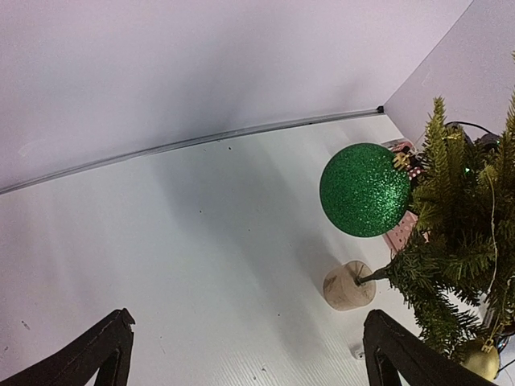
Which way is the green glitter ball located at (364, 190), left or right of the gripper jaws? Right, I think.
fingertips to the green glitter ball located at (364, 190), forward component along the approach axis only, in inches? Roughly 4.1 in ahead of the tips.
